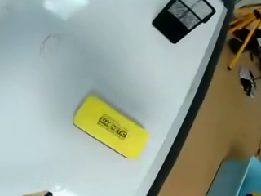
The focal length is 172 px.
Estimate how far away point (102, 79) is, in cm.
26.8
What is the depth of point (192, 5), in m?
0.292
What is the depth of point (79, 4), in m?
0.262
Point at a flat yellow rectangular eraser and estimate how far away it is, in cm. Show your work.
Position in the image: (111, 126)
Edge pixels: (79, 107), (143, 148)
Span in pixels = √((143 − 79)² + (148 − 107)²) = 76 px
True span ≈ 11.1 cm
Distance from the camera = focal length × true span / span in pixels = 172 × 11.1 / 76 = 25.1 cm
